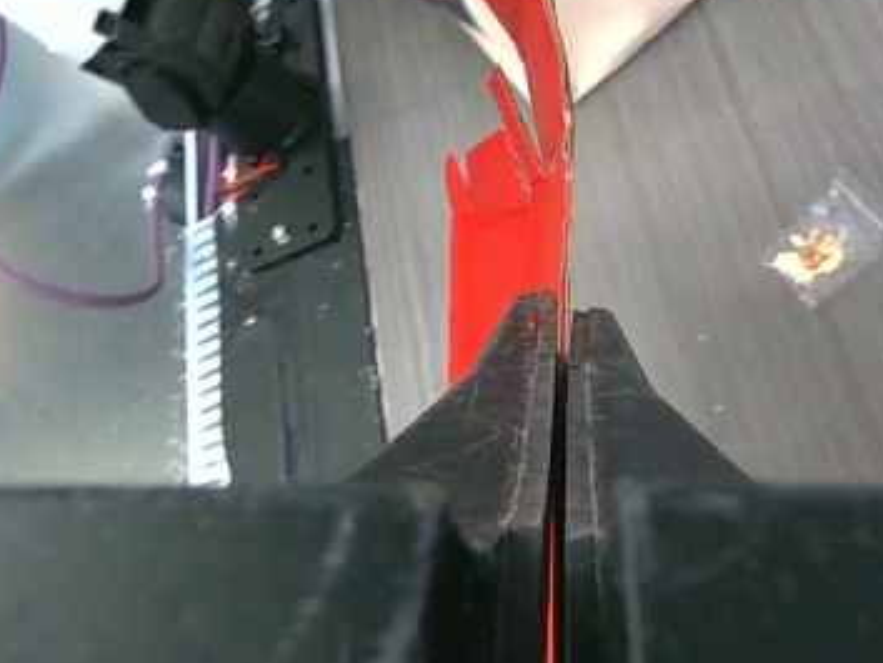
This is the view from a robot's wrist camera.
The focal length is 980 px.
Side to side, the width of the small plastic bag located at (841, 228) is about 4 centimeters.
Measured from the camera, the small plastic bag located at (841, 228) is 45 centimeters away.
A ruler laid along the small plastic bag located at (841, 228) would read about 5 centimeters.
